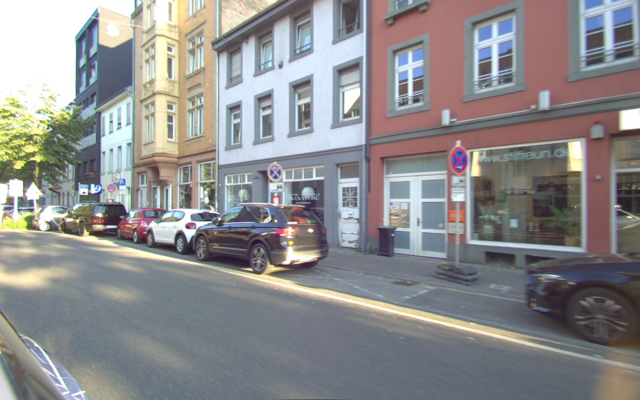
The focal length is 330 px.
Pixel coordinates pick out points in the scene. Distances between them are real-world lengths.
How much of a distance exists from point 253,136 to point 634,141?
13.0 metres

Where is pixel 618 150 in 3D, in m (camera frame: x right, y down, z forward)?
(6.72, -1.04, 7.35)

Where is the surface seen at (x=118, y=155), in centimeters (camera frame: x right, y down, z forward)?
(-1670, -356, 2826)

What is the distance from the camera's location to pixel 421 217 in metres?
10.2

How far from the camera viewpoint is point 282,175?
1102 centimetres

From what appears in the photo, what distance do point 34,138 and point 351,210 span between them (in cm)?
2372

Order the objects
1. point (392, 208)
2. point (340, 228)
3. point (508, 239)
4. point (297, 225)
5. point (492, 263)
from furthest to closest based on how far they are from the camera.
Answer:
point (340, 228)
point (392, 208)
point (508, 239)
point (492, 263)
point (297, 225)

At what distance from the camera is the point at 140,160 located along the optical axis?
2098cm

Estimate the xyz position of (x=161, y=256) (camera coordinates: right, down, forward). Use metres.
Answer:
(-4.82, 1.74, 10.42)

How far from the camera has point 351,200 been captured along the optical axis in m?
11.7

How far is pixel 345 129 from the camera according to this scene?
38.8 feet

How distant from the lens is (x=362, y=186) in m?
11.2

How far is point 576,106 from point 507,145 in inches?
60.8

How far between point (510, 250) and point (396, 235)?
335 cm

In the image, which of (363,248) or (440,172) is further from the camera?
(363,248)

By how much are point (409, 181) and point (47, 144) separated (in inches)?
1079

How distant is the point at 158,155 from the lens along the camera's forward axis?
1970 cm

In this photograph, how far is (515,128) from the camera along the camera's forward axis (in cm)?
821

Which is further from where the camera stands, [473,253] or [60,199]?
[60,199]

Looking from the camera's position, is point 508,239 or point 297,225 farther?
point 508,239

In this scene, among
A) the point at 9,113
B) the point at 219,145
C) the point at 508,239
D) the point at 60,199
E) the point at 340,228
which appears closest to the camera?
the point at 508,239

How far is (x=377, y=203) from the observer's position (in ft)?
35.6

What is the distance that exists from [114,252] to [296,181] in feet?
22.6
